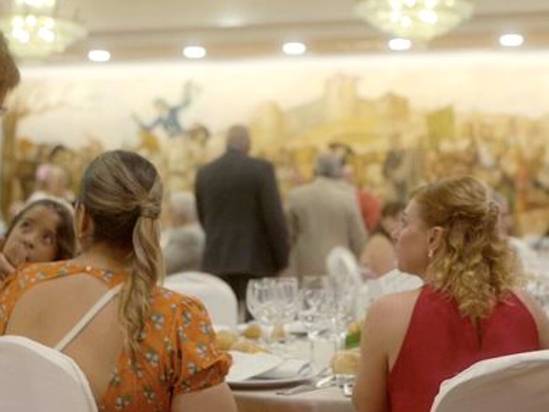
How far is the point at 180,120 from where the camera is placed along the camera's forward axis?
52.4 ft

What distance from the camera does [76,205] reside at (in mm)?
3502

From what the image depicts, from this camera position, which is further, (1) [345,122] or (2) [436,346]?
(1) [345,122]

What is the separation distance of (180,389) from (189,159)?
12590mm

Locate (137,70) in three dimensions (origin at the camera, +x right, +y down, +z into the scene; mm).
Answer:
(-1622, -1607, 16208)

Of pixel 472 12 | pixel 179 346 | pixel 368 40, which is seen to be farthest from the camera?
pixel 368 40

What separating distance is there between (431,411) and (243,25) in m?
11.1

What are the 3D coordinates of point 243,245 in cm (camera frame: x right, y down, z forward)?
(-23, 29, 1023)

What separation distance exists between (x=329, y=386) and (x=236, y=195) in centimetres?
615

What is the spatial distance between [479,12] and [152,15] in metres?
3.53

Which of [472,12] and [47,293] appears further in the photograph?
[472,12]

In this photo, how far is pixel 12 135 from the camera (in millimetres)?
16657

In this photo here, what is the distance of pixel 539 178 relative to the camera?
14.6 m

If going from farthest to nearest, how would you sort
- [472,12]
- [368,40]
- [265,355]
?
[368,40] → [472,12] → [265,355]

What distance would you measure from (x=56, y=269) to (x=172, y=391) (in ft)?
1.38

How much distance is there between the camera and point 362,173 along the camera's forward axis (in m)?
15.3

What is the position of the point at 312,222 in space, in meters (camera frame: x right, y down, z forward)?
(0.31, 0.13, 11.13)

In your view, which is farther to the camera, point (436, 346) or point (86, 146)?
point (86, 146)

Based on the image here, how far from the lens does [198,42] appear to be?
14.7 meters

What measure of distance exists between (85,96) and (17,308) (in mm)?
13160

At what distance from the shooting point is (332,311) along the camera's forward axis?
4.74 metres

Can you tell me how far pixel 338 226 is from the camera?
1107 cm

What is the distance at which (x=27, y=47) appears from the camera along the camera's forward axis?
38.5 feet
